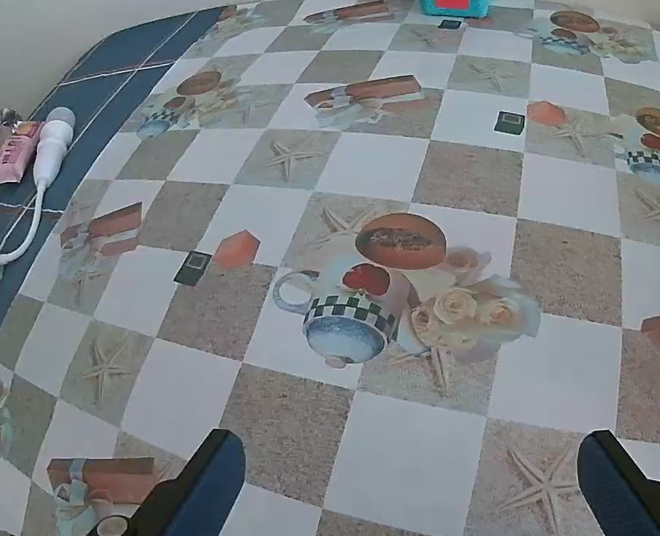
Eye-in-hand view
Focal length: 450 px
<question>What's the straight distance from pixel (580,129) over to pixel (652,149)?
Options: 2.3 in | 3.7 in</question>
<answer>2.3 in</answer>
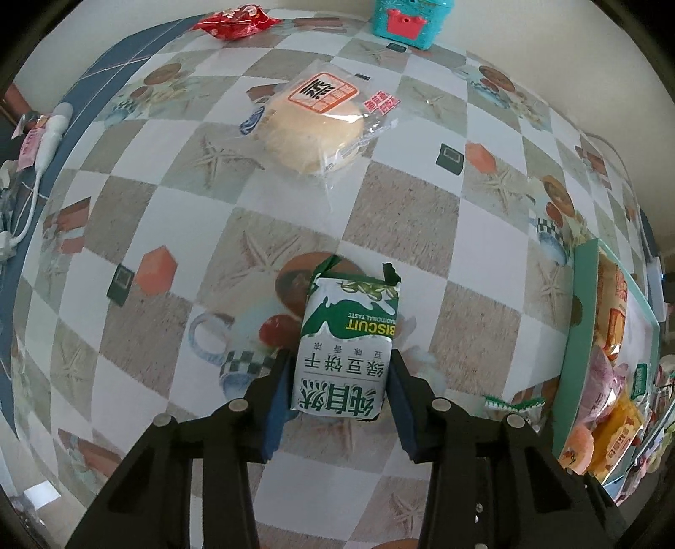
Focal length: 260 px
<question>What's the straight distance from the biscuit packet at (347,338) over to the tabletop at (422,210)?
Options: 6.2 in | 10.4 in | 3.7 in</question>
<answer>3.7 in</answer>
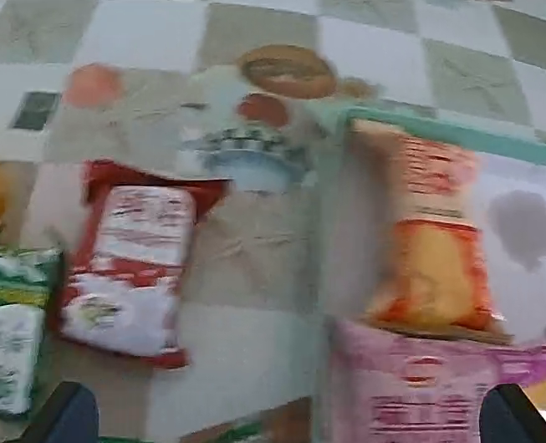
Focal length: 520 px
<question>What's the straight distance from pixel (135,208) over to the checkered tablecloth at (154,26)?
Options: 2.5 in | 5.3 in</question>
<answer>5.3 in</answer>
